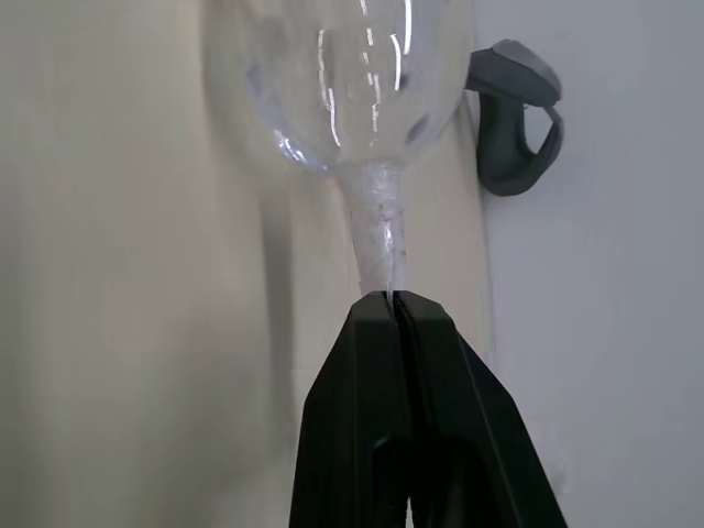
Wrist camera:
Estimate the true distance between point column 497, row 281 and point column 458, row 373. (Unit: centimeters) Tell me briefly.

About 48.0 centimeters apart.

If I'm looking through this camera, how far away is point column 288, row 270 (centimeters)? Tell me briefly.

I'd estimate 14.5 centimeters.

ok so point column 497, row 281 and point column 270, row 257, which one is further away from the camera in this shot
Tell me briefly.

point column 497, row 281

between point column 296, row 283 and point column 518, row 81 which is further from camera
Tell me briefly.

Looks like point column 518, row 81.

Which is farther away in this picture, point column 507, row 152 or point column 458, row 373? Tell me briefly.

Point column 507, row 152 is deeper.

